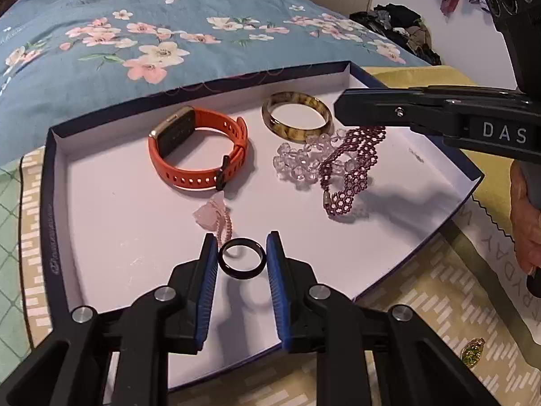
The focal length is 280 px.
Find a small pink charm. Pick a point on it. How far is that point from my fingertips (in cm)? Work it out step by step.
Where the fingertips would meet: at (240, 242), depth ≈ 13.1 cm
Small pink charm: at (213, 217), depth ≈ 15.8 cm
Ahead = object depth - fingertip depth = 15.8 - 13.1 = 2.7 cm
Right of the fingertips ≈ -1.5 cm
Down from the fingertips ≈ -0.8 cm
Distance = √(ahead² + right² + down²) = √(2.7² + (-1.5)² + (-0.8)²) = 3.2 cm
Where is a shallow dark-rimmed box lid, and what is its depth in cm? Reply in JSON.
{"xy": [57, 241], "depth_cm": 12.3}
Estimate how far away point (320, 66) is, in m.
0.257
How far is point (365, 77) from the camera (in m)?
0.257
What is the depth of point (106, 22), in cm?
56.7
